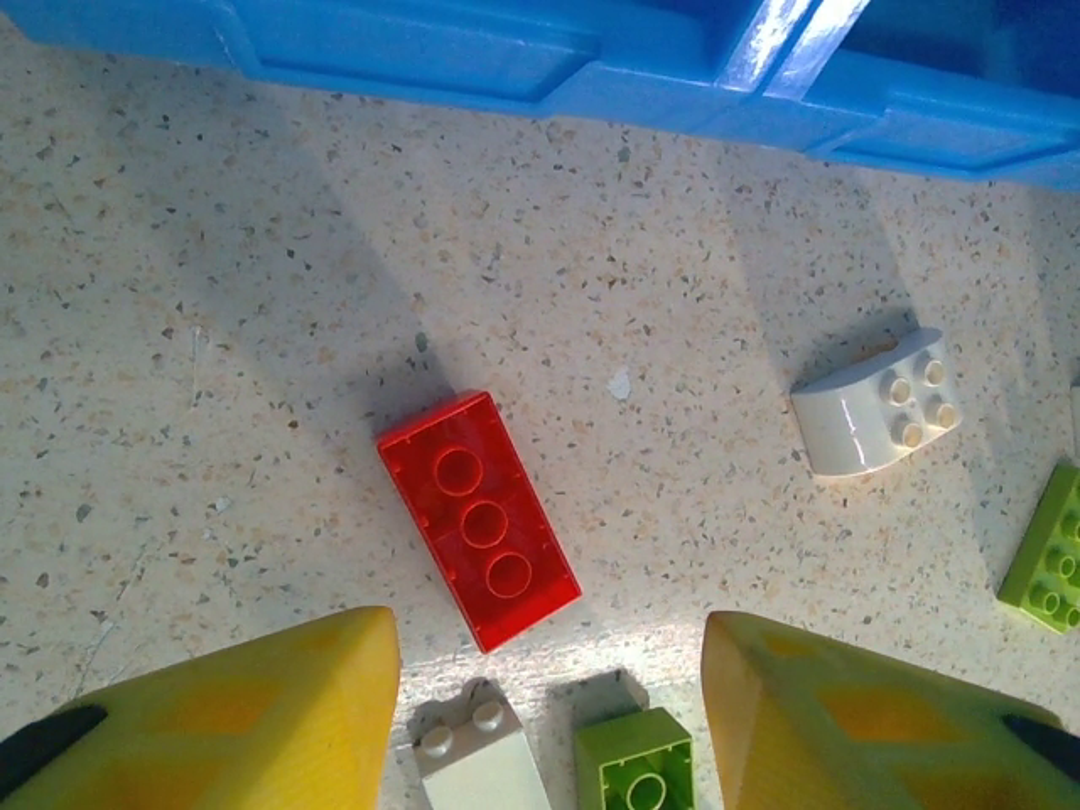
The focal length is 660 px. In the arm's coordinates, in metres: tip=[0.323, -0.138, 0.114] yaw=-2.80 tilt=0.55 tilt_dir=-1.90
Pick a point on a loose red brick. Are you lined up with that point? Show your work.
Loose red brick: pixel (480, 520)
Where the gripper would land: (437, 522)
Error right in the image ≈ 0.011 m
Error up in the image ≈ -0.001 m
Image right, in the arm's axes = (cos(yaw), sin(yaw)) = (cos(-2.80), sin(-2.80)) = (-0.942, -0.335)
Image up, in the arm's axes = (-sin(yaw), cos(yaw)) = (0.335, -0.942)
Move = error right × image right + error up × image up = 0.011 × (-0.942, -0.335) + (-0.001) × (0.335, -0.942) = (-0.011, -0.003) m
New position = tip + move = (0.323, -0.138) + (-0.011, -0.003) = (0.312, -0.141) m
Length of the move = √((-0.011)² + (-0.003)²) = 0.011 m
Lined up (within 0.02 m)? 0.011 < 0.02, so yes
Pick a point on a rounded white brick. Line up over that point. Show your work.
Rounded white brick: pixel (874, 405)
Where the gripper would land: (437, 522)
Error right in the image ≈ 0.145 m
Error up in the image ≈ 0.028 m
Image right, in the arm's axes = (cos(yaw), sin(yaw)) = (cos(-2.80), sin(-2.80)) = (-0.942, -0.335)
Image up, in the arm's axes = (-sin(yaw), cos(yaw)) = (0.335, -0.942)
Move = error right × image right + error up × image up = 0.145 × (-0.942, -0.335) + 0.028 × (0.335, -0.942) = (-0.127, -0.075) m
New position = tip + move = (0.323, -0.138) + (-0.127, -0.075) = (0.196, -0.213) m
Length of the move = √((-0.127)² + (-0.075)²) = 0.147 m
Lined up before moving (within 0.02 m)? 0.147 ≥ 0.02, so no
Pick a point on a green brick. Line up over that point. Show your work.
Green brick: pixel (635, 768)
Where the gripper would land: (437, 522)
Error right in the image ≈ 0.060 m
Error up in the image ≈ -0.081 m
Image right, in the arm's axes = (cos(yaw), sin(yaw)) = (cos(-2.80), sin(-2.80)) = (-0.942, -0.335)
Image up, in the arm's axes = (-sin(yaw), cos(yaw)) = (0.335, -0.942)
Move = error right × image right + error up × image up = 0.060 × (-0.942, -0.335) + (-0.081) × (0.335, -0.942) = (-0.084, 0.056) m
New position = tip + move = (0.323, -0.138) + (-0.084, 0.056) = (0.239, -0.082) m
Length of the move = √((-0.084)² + 0.056²) = 0.101 m
Lined up before moving (within 0.02 m)? 0.101 ≥ 0.02, so no
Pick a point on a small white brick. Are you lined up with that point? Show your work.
Small white brick: pixel (481, 760)
Where the gripper would land: (437, 522)
Error right in the image ≈ 0.014 m
Error up in the image ≈ -0.072 m
Image right, in the arm's axes = (cos(yaw), sin(yaw)) = (cos(-2.80), sin(-2.80)) = (-0.942, -0.335)
Image up, in the arm's axes = (-sin(yaw), cos(yaw)) = (0.335, -0.942)
Move = error right × image right + error up × image up = 0.014 × (-0.942, -0.335) + (-0.072) × (0.335, -0.942) = (-0.037, 0.063) m
New position = tip + move = (0.323, -0.138) + (-0.037, 0.063) = (0.286, -0.075) m
Length of the move = √((-0.037)² + 0.063²) = 0.073 m
Lined up (within 0.02 m)? 0.073 ≥ 0.02, so no
